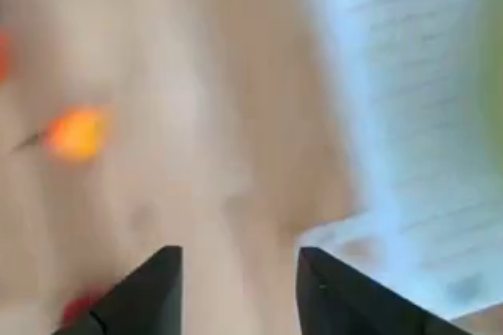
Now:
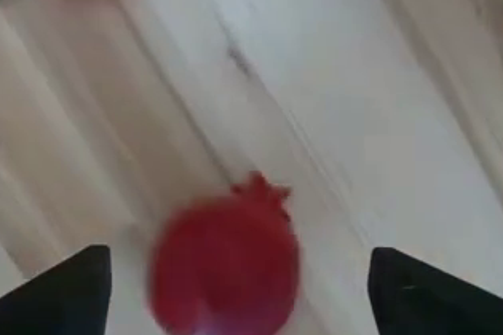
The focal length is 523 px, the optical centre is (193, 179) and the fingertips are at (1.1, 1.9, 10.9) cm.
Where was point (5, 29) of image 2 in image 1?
[15, 170]
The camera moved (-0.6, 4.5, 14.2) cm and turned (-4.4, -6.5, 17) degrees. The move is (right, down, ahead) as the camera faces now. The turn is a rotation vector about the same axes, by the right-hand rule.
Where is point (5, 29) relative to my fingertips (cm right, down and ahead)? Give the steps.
In image 1: (15, 170)
Lens distortion: small
Corrected for the turn = (15, 170) rotated by (4.4, 6.5, -17) degrees = (77, 174)
Shift in y = 174 - 29 = 145 px
Pixels from centre = 174 - 179 = -5 px
Depth = (focal length * move down - pixels from centre * move ahead) / shift = (523 * 4.5 - (-5) * 14.2) / 145 = (2353.5 - (-71)) / 145 = 2424.5 / 145 = 16.7 cm
Right of the camera = (x - centre x) * depth / focal length = (5 - 193) * 16.7 / 523 = -6.0 cm
Down from the camera = (y - centre y) * depth / focal length = (29 - 179) * 16.7 / 523 = -4.8 cm
Offset = (right, down, depth) - fingertips = (-6.0, -4.8, 16.7) - (1.1, 1.9, 10.9) = (-7.1, -6.7, 5.8) cm
Between the fingers? no
